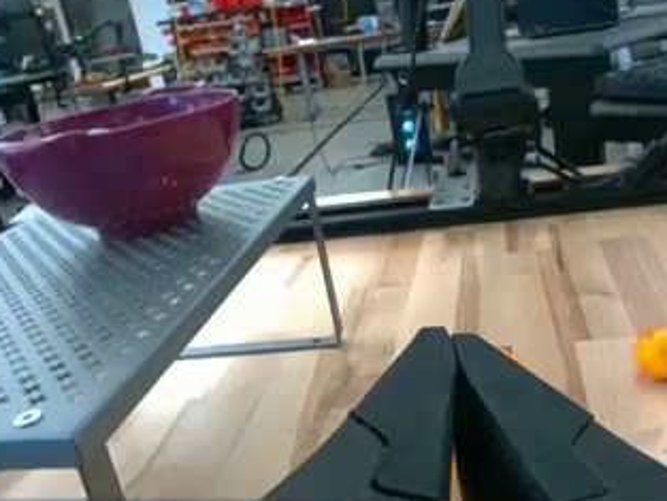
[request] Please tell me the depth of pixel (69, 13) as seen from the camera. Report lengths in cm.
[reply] 442.3
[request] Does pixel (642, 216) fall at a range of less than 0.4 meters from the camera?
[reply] No
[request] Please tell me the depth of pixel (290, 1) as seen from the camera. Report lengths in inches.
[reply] 171.9
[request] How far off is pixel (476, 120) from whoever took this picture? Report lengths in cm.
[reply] 71.7
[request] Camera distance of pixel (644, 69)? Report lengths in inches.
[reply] 33.5
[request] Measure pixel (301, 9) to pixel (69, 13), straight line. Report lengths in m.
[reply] 1.451
